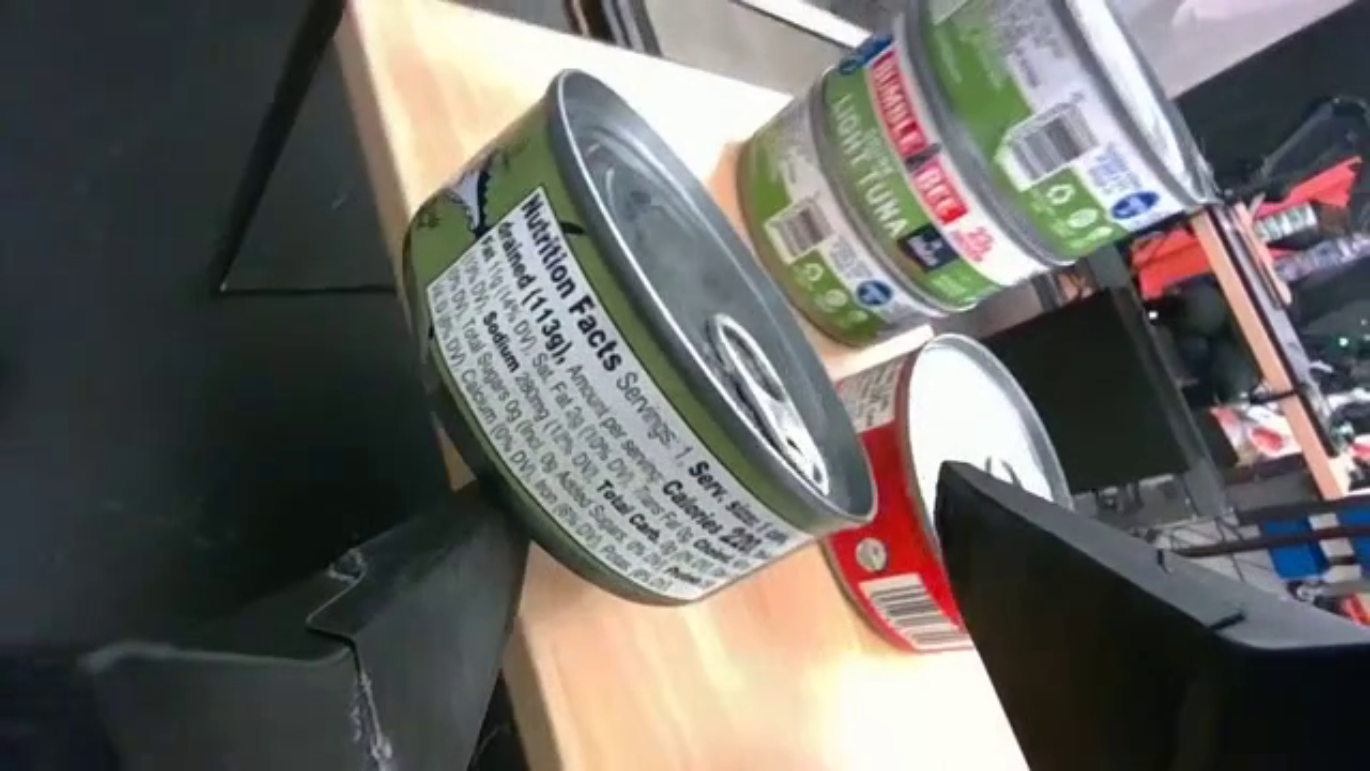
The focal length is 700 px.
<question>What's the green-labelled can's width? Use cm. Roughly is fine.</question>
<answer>7</answer>
